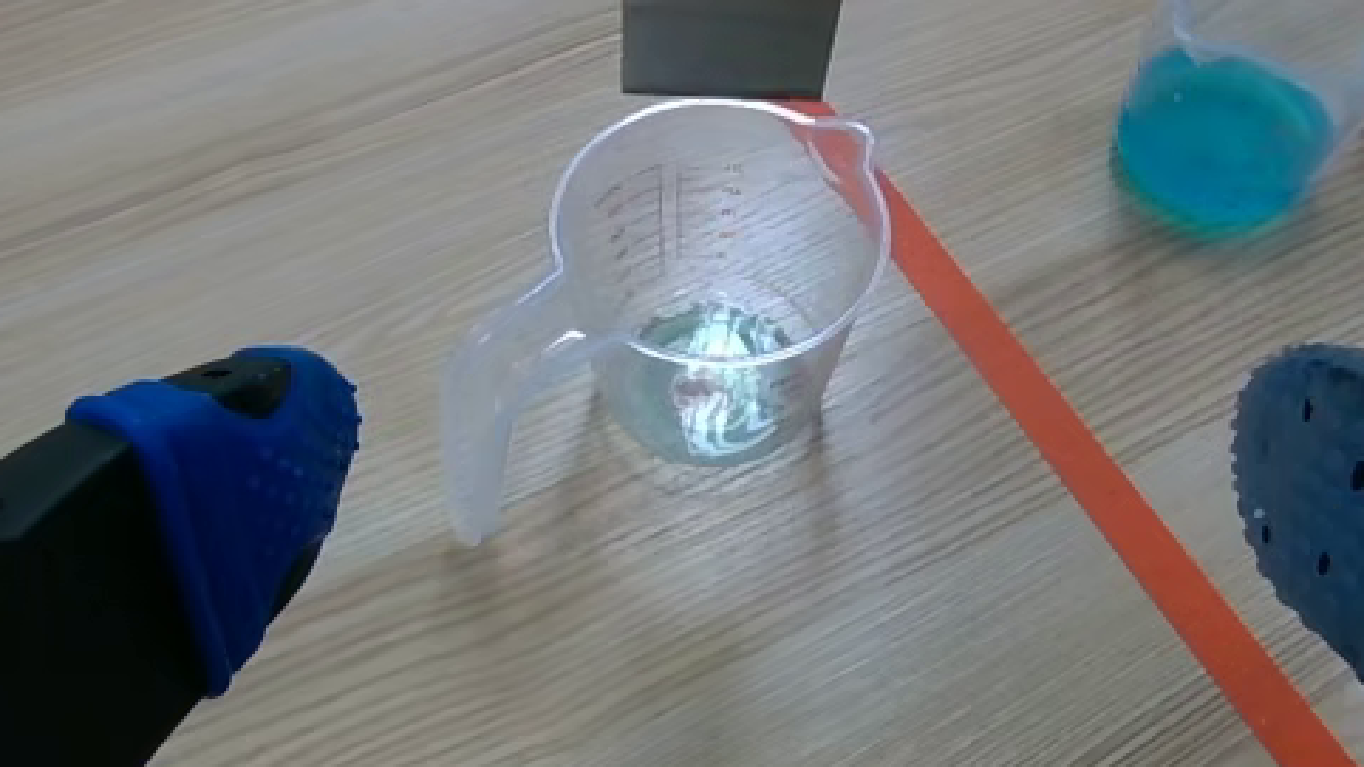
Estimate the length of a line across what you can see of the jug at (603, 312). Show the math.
Physical span ≈ 12.3 cm
Endpoints: (450, 359), (886, 226)
Span in the image = √((886 − 450)² + (359 − 226)²) = 456 px
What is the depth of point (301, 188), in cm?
42.4
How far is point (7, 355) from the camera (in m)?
0.38
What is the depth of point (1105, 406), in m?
0.38
